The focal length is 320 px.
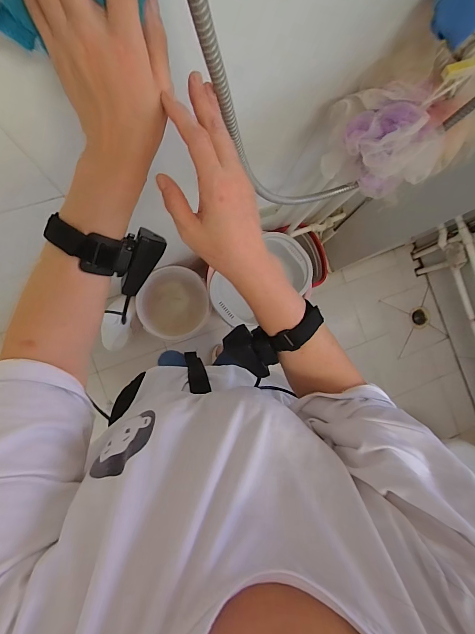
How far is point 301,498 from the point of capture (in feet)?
0.73

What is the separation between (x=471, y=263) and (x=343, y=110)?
1.07 metres

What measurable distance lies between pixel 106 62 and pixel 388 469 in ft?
1.15

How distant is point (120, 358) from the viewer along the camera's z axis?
1.31m

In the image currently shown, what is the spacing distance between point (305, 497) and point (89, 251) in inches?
10.42

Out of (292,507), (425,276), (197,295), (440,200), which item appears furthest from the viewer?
(425,276)

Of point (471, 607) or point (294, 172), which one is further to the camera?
point (294, 172)

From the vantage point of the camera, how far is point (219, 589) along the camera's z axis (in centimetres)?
17.4

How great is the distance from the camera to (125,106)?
9.47 inches

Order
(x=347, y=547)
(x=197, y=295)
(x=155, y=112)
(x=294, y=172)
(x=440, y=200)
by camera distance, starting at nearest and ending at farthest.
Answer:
(x=347, y=547)
(x=155, y=112)
(x=294, y=172)
(x=440, y=200)
(x=197, y=295)

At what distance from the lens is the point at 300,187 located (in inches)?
31.94

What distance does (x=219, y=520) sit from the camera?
0.20 m

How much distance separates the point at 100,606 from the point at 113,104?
317 mm

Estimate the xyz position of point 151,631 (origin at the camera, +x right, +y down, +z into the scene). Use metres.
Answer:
(-0.042, 0.153, 0.155)

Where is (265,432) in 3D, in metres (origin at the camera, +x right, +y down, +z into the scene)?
(0.024, 0.096, 0.264)

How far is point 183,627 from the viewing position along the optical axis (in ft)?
0.51

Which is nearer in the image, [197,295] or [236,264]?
[236,264]

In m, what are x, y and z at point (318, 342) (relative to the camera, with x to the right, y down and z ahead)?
(0.086, 0.027, 0.338)

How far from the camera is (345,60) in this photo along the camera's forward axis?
1.485ft

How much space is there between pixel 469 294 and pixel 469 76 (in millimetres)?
1085

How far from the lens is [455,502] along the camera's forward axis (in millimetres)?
224

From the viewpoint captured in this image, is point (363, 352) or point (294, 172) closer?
point (294, 172)

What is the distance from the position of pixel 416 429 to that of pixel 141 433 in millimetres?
230
